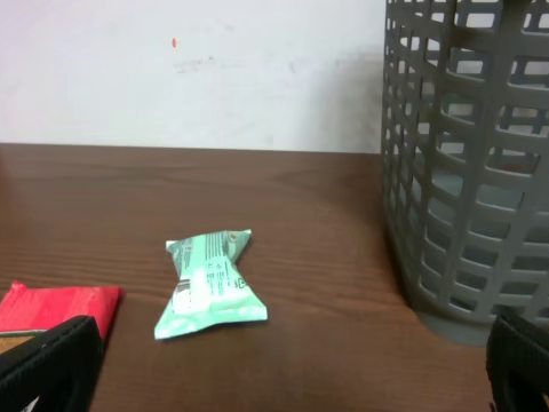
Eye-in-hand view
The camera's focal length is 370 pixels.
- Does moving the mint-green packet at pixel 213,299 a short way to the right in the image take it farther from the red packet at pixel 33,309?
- Yes
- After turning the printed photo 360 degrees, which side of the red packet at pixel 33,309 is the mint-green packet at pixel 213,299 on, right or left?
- Right
